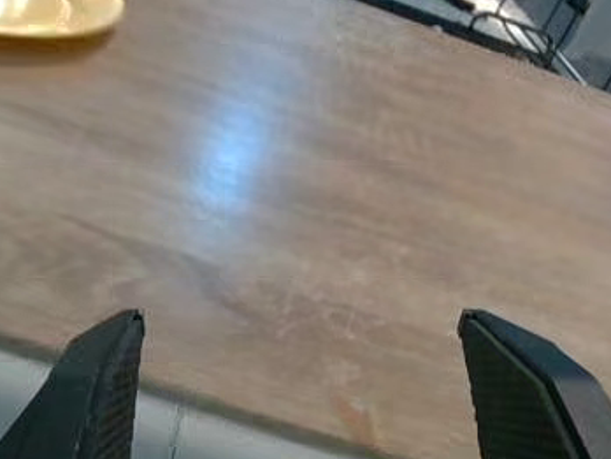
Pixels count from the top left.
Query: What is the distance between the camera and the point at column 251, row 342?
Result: 259 millimeters
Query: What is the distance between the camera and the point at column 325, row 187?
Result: 382 millimeters
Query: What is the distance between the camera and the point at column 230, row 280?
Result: 284 millimeters
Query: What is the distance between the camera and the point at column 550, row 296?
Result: 377 millimeters
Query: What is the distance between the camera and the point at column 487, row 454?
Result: 104 millimeters
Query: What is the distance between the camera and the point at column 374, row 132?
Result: 472 millimeters
